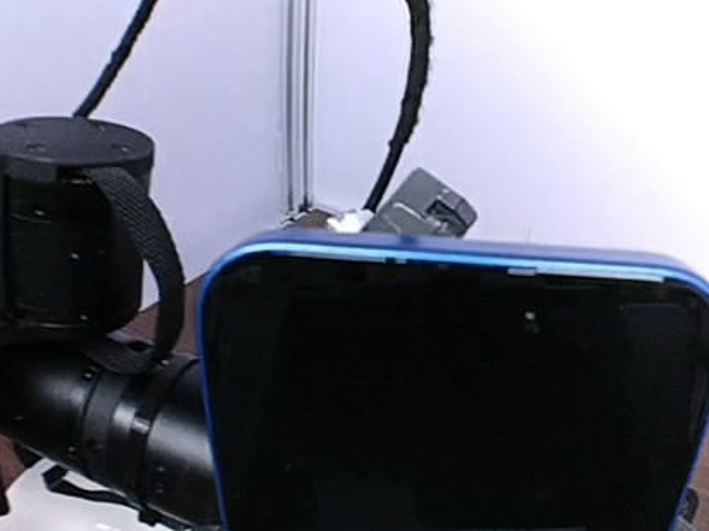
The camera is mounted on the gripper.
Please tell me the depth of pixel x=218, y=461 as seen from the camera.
That's 8.4 cm.
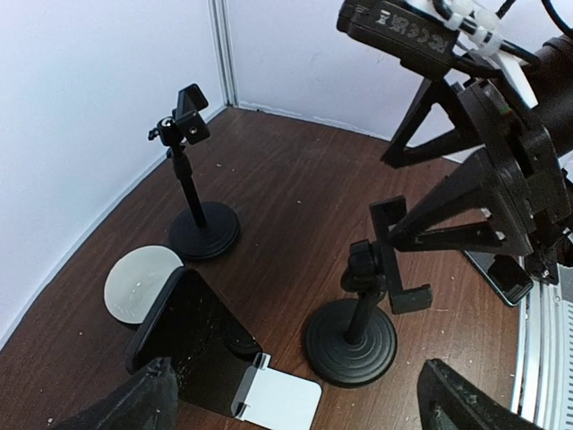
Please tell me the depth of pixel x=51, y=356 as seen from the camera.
That's 31.1 cm.
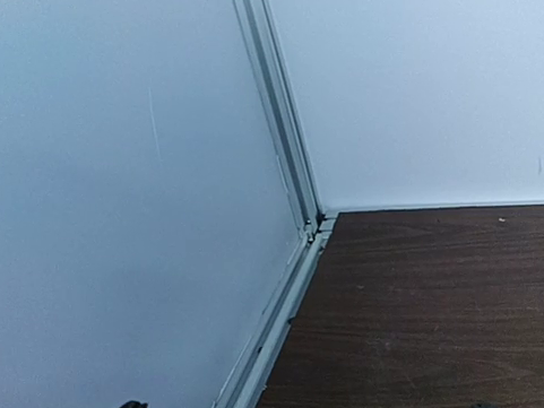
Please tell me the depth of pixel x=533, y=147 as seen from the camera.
That's 37.9 cm.
